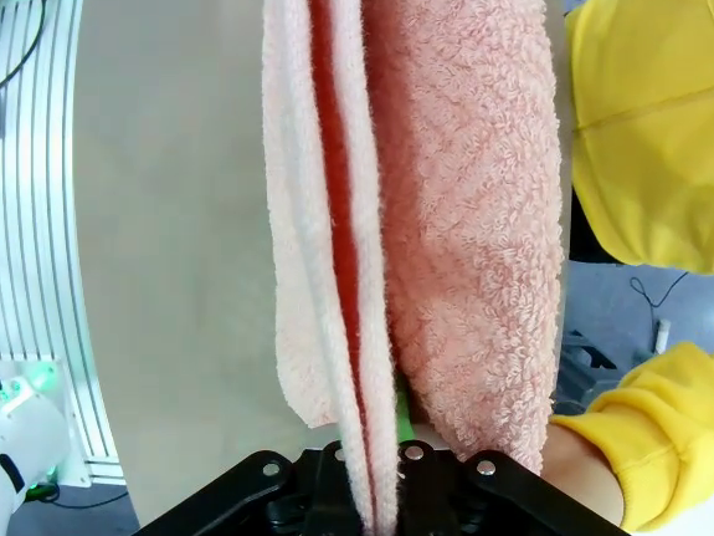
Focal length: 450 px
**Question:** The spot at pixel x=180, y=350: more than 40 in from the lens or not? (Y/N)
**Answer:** N

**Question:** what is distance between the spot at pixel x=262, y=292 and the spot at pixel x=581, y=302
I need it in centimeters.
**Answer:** ~143.7 cm

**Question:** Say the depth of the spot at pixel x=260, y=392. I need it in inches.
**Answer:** ~20.2 in

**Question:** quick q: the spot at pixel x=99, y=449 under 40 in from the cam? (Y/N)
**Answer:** Y

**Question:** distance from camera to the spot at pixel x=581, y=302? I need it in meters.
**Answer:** ~1.560 m

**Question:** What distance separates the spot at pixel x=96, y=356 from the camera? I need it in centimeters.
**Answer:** ~47.6 cm

